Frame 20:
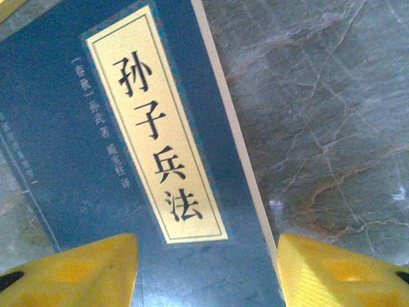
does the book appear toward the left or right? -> Left.
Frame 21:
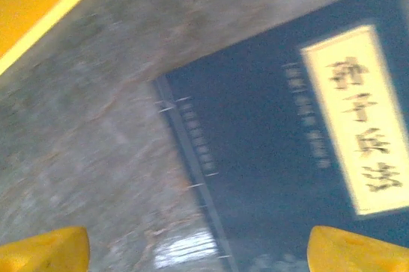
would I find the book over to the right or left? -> Right.
